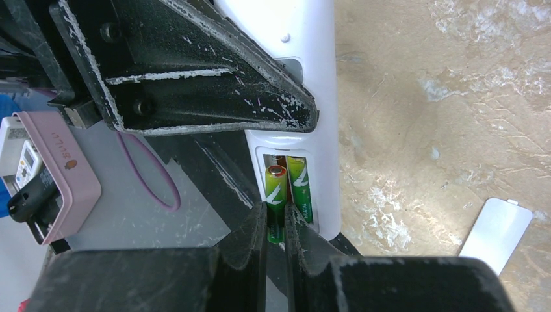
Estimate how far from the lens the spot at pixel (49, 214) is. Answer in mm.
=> 510 mm
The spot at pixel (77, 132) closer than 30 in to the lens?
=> Yes
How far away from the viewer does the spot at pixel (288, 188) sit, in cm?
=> 14.8 cm
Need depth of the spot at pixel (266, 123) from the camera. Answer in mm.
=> 111 mm
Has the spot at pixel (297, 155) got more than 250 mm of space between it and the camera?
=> No
